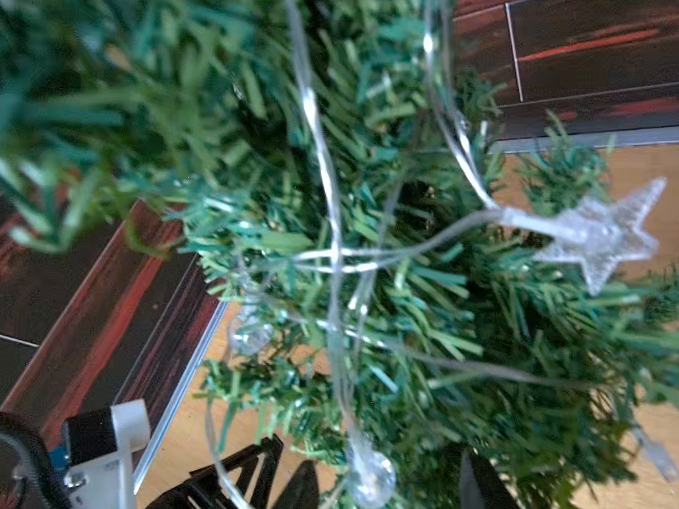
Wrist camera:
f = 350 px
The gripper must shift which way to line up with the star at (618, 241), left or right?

Right.

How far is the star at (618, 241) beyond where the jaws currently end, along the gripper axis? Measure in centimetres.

2.4 centimeters.

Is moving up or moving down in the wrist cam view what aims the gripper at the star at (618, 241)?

Up.

